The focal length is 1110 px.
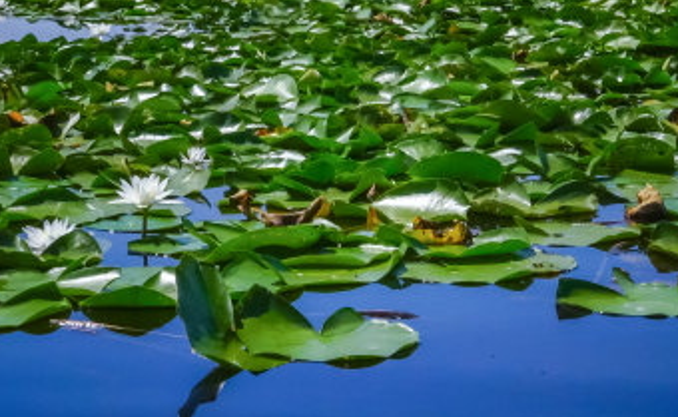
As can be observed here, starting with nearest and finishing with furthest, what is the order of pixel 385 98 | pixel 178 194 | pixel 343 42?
pixel 178 194 → pixel 385 98 → pixel 343 42

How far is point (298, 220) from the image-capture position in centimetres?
182

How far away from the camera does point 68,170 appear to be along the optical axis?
224 cm

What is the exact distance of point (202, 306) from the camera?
4.29 ft

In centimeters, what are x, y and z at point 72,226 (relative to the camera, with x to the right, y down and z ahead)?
(-42, 3, 177)

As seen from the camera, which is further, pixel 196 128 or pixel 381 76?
pixel 381 76

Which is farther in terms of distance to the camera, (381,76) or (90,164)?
(381,76)

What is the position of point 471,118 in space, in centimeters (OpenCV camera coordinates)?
(30, -20, 246)

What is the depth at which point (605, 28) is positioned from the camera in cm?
431

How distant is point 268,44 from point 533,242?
2.41 m

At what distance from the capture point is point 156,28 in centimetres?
492

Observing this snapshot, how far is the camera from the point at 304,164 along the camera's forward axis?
210 cm

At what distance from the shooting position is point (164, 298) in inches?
57.8

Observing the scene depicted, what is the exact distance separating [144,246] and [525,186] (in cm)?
68

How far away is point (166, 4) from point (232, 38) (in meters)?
1.69

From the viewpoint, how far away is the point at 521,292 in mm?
1560

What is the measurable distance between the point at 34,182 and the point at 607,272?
1118mm

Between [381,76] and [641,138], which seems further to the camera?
[381,76]

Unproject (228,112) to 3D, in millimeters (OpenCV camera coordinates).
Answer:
(-263, -228, 2636)

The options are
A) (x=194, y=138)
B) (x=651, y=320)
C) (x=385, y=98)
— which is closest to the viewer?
(x=651, y=320)

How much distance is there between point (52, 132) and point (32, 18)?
10.1 ft

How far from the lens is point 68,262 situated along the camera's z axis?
1.62 meters

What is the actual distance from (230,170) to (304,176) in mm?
170
